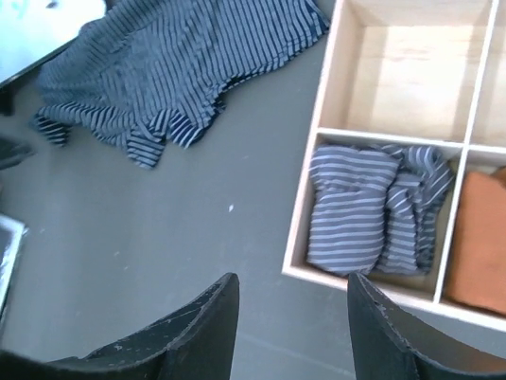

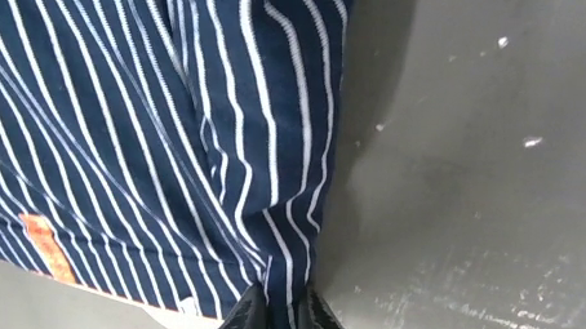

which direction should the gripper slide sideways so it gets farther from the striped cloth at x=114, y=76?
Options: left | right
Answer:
right
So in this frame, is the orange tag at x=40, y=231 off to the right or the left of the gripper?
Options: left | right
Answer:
left
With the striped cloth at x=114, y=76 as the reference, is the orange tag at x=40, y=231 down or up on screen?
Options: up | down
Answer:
down
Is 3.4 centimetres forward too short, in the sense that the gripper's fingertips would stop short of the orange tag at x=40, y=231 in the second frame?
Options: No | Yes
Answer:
No
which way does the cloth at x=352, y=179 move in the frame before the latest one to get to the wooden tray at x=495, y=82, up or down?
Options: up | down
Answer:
up
